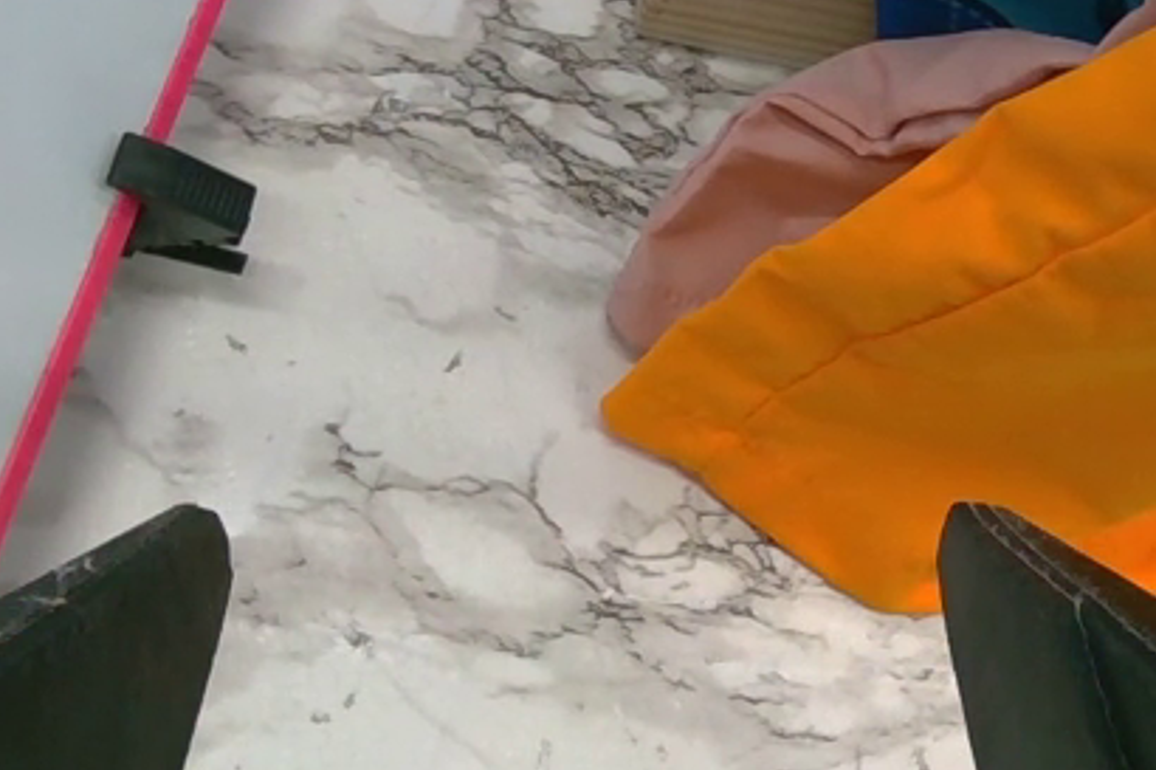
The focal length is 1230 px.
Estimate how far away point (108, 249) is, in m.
0.272
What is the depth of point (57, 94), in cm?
26.2
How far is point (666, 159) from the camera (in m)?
0.357
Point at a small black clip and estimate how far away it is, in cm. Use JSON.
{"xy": [193, 196], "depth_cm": 27.2}
